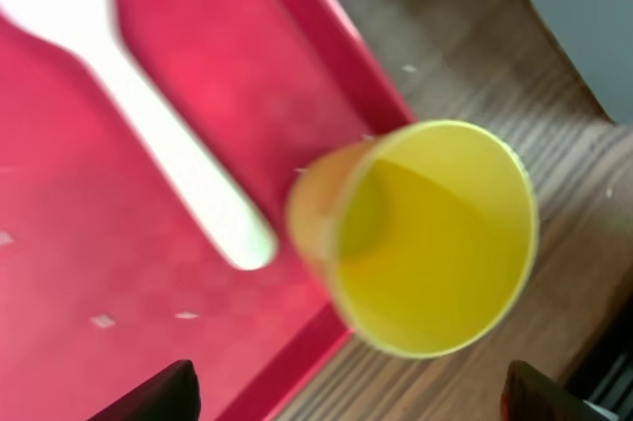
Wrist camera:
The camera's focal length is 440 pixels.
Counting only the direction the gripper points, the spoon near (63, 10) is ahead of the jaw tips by 9.6 centimetres.
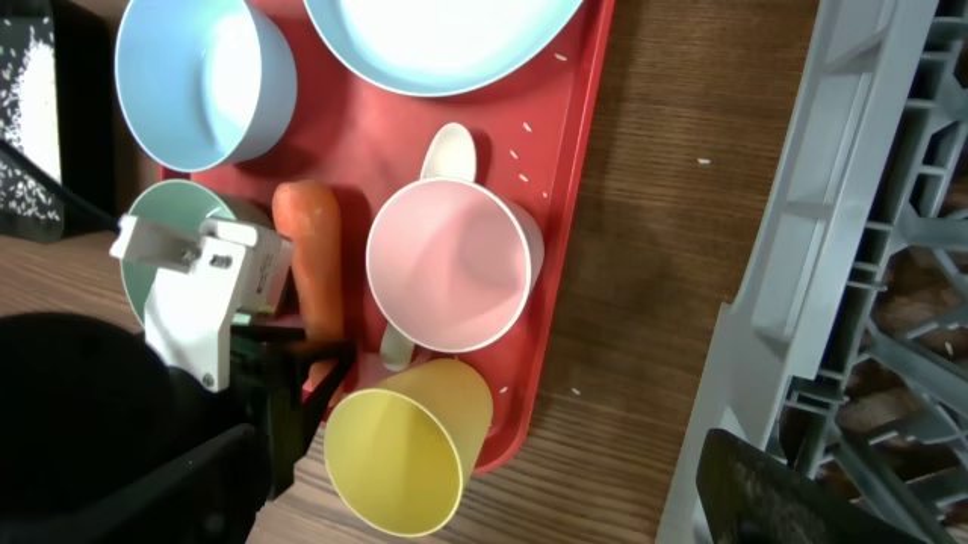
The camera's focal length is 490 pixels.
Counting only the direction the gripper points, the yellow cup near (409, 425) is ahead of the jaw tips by 16.3 centimetres.
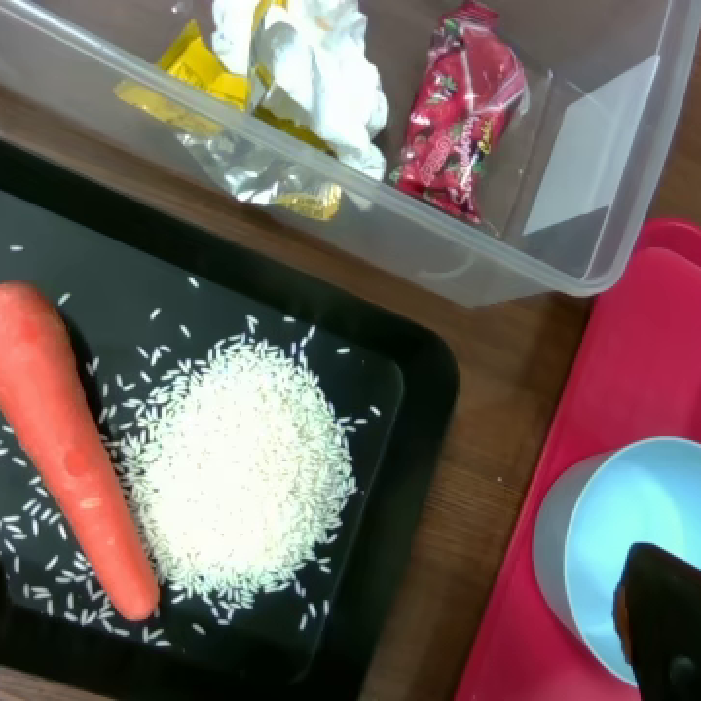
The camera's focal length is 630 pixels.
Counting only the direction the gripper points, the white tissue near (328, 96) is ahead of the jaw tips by 23.9 centimetres.
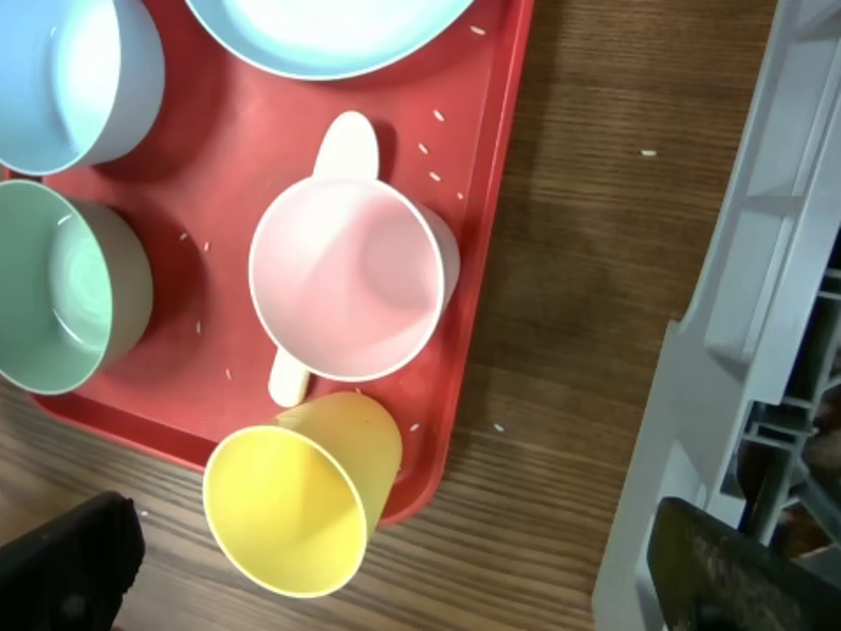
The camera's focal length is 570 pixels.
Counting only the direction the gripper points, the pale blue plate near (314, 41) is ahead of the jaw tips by 23.4 centimetres.
